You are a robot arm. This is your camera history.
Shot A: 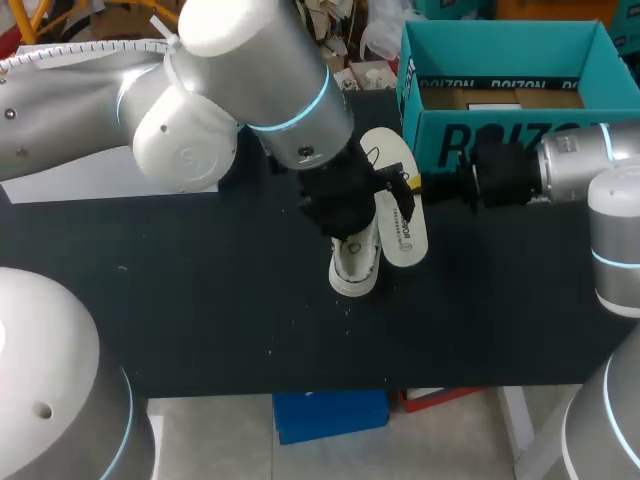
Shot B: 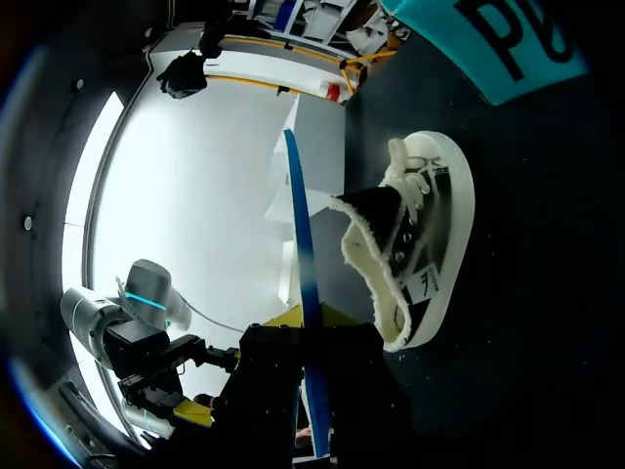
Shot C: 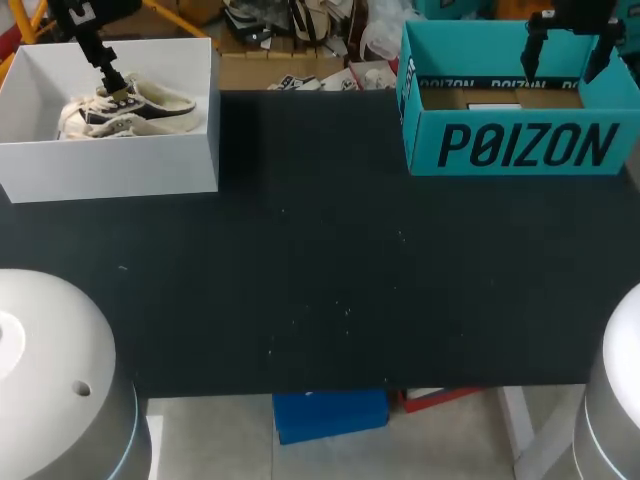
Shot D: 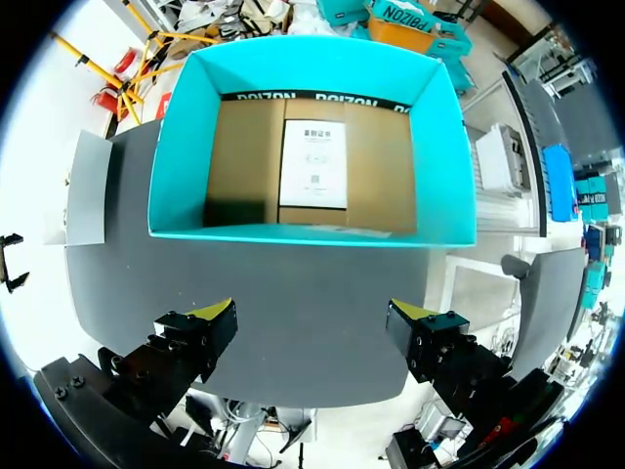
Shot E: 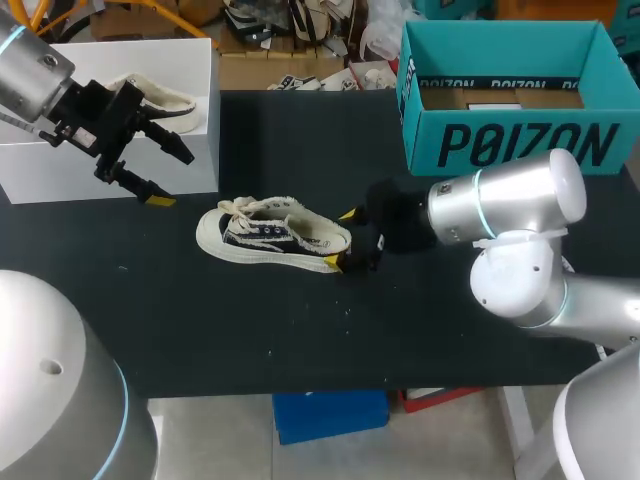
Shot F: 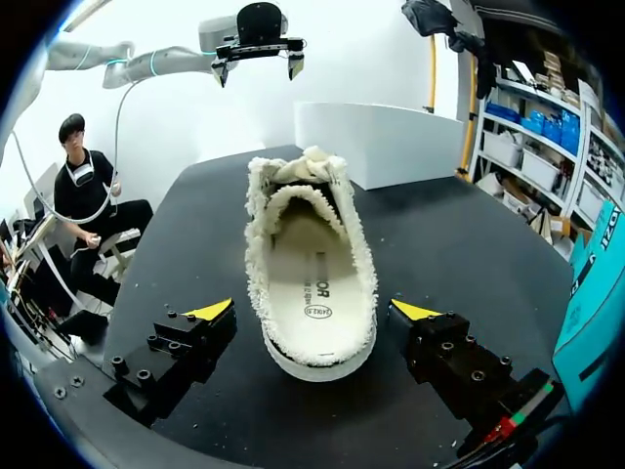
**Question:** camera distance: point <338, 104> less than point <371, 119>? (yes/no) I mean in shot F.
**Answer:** no

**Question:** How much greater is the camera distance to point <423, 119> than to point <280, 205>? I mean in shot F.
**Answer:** Roughly 145 millimetres farther from the camera.

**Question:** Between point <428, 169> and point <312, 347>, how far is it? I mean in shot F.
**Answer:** It comes to 407 millimetres.

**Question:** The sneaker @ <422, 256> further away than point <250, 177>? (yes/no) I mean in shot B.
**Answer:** no

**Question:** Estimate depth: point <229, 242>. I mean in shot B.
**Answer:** Looks like 1556 millimetres.

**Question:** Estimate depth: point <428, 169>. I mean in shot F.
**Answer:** 365 millimetres or so.

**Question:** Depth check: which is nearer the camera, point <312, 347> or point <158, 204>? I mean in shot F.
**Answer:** Point <312, 347>.

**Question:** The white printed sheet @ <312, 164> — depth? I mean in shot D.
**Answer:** It's roughly 346 millimetres from the lens.

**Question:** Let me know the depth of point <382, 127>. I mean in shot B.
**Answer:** 347 millimetres.

